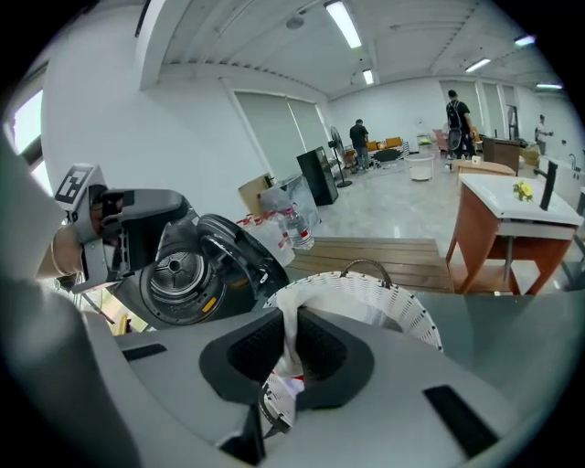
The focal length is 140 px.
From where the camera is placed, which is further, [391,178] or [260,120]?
[391,178]

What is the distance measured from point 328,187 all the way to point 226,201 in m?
1.765

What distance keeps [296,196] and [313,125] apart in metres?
3.344

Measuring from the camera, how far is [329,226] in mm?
1965

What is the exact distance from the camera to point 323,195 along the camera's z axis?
2533 millimetres

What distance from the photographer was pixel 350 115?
12.318ft

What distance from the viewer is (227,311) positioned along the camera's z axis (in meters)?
0.764

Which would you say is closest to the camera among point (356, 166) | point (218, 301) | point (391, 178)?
point (218, 301)

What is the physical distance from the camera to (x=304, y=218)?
6.009 ft

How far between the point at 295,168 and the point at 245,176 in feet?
4.769

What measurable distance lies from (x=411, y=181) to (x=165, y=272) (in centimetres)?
382.8

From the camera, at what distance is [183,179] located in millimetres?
1151

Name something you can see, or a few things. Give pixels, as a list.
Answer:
- white garment (291, 331)

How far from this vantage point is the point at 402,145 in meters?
3.355

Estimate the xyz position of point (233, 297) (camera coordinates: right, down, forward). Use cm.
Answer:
(-37.3, 39.4, 81.4)

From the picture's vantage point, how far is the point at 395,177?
2.509m

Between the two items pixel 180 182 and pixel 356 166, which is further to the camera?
pixel 356 166

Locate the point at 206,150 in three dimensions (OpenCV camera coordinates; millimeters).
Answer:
(-983, -998, 1294)
